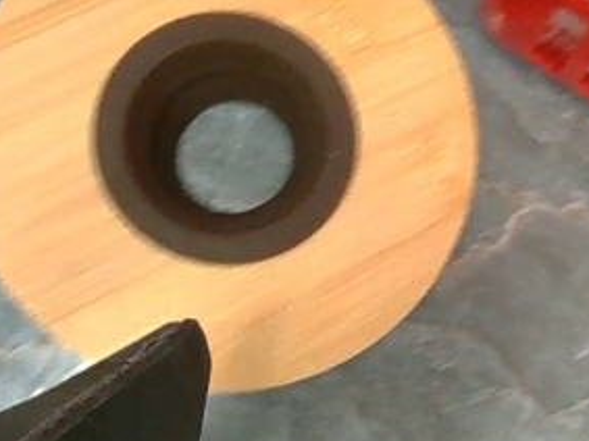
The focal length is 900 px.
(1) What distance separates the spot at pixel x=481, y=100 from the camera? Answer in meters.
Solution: 0.247 m
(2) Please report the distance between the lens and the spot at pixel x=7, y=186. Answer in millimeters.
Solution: 216 mm
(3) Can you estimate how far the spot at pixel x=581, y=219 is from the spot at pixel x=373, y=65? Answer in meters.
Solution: 0.075 m
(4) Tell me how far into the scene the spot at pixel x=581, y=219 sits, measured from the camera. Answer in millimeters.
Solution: 243 mm
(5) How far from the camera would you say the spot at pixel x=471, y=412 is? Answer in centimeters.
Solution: 23.7 cm
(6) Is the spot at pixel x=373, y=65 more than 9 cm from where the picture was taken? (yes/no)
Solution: yes
